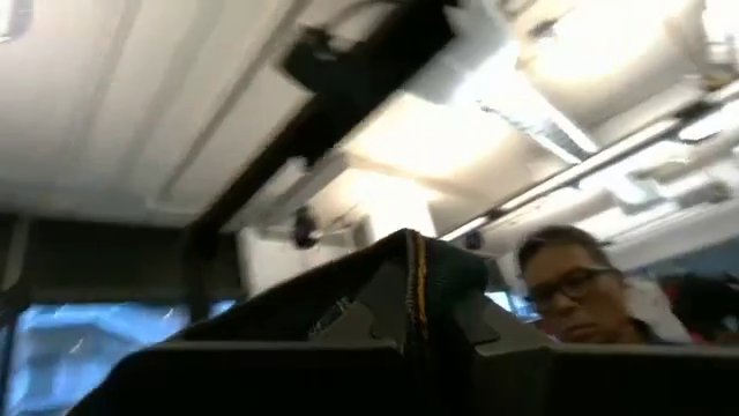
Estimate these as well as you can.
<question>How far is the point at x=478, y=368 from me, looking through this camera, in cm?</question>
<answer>Around 5 cm.</answer>
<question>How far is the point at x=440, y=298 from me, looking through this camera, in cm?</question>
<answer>Around 8 cm.</answer>
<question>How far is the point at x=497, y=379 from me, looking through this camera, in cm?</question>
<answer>Around 5 cm.</answer>
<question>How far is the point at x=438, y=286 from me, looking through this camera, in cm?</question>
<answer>Around 8 cm.</answer>
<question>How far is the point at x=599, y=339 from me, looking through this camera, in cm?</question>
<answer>Around 72 cm.</answer>
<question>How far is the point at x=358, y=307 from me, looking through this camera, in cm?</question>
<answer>Around 7 cm.</answer>
